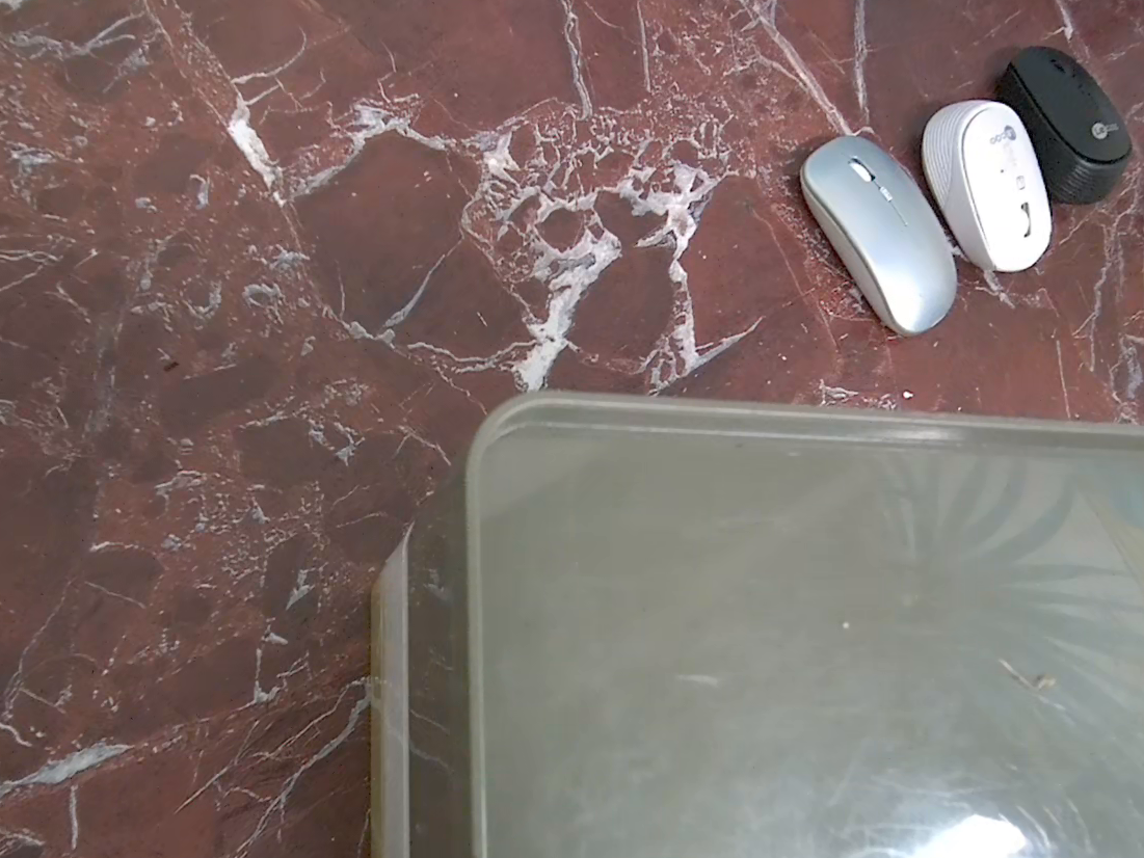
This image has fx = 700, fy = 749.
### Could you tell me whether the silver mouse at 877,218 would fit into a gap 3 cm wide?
No

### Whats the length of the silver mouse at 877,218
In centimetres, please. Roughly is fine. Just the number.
11

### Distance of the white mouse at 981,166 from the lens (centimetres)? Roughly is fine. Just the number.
39

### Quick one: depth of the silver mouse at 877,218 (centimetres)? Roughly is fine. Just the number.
38

